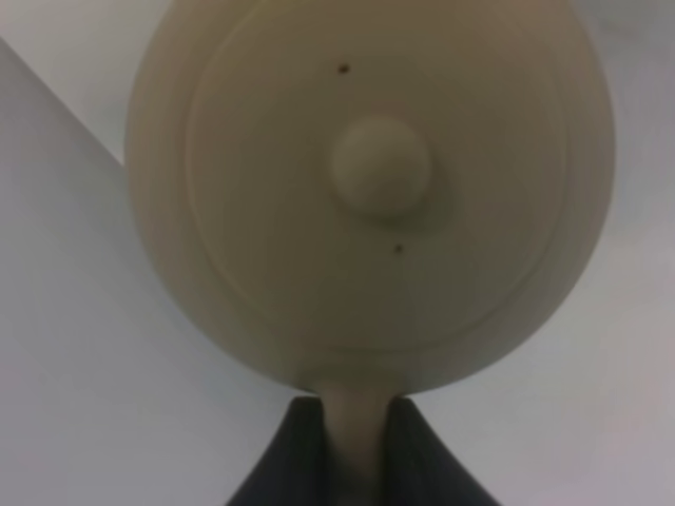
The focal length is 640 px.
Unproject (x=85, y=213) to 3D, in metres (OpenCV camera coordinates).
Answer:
(-0.103, -0.015, 0.266)

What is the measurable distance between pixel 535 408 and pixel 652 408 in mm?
41

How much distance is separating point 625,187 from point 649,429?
104 mm

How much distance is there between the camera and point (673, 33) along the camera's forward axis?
0.153 metres

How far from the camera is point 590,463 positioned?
0.844 ft

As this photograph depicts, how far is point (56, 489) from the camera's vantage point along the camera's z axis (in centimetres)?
34.6

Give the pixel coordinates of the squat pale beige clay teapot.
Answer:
(368,212)

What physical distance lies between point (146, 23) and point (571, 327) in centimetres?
17.3

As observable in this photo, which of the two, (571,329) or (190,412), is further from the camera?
(190,412)

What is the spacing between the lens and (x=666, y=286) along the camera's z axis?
0.196 metres

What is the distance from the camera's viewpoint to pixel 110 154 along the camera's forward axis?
0.839 ft

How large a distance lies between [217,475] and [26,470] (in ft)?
0.338

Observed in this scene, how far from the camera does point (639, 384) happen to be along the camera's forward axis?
0.222 metres

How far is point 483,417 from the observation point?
267mm

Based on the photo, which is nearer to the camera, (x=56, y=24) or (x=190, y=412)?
(x=56, y=24)

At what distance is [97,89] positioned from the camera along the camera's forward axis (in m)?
0.232

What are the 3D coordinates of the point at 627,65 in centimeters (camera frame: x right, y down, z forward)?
(7.2, -4.6, 16.1)

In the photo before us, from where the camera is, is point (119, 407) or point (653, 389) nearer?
point (653, 389)
